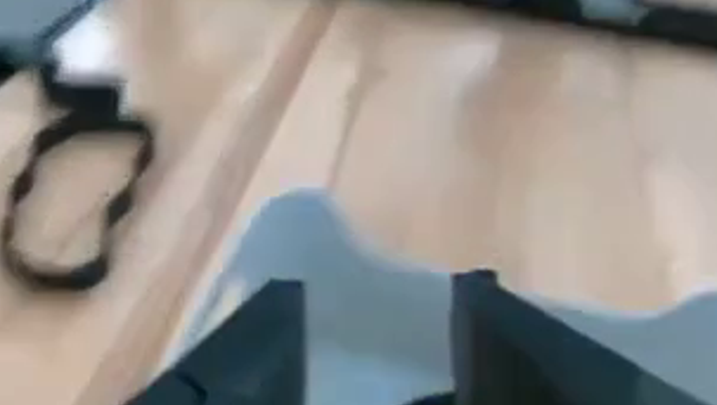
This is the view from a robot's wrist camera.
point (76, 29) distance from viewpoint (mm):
550
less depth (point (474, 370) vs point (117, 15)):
point (474, 370)
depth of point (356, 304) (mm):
321
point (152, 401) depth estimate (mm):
68
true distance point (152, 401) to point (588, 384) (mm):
40
